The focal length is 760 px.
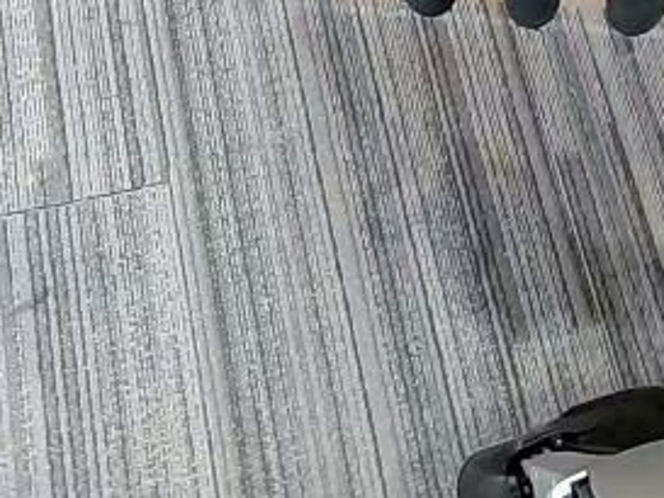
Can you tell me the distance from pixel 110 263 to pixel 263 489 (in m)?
0.20

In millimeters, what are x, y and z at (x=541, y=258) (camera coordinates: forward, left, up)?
(575, -163, -8)

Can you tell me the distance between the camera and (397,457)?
55.6cm

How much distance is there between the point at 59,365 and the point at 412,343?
0.25m

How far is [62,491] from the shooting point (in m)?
0.58

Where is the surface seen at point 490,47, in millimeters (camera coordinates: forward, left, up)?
(618, -132, 170)

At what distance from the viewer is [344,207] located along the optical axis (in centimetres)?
60.2

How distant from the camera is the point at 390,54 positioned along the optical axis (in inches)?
24.67

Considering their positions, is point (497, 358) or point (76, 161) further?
point (76, 161)

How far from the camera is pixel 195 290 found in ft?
1.97

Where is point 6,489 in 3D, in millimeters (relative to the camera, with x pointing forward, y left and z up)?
(584, 215, -162)

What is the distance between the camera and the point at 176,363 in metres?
0.59

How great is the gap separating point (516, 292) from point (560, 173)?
104 millimetres

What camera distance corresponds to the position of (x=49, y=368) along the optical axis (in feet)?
1.97

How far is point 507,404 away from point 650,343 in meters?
0.12

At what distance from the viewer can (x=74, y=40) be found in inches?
25.94

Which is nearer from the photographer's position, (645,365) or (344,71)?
(645,365)

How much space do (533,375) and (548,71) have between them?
25.1cm

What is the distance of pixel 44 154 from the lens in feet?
2.09

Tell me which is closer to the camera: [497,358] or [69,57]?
[497,358]

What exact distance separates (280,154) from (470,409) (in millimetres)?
247
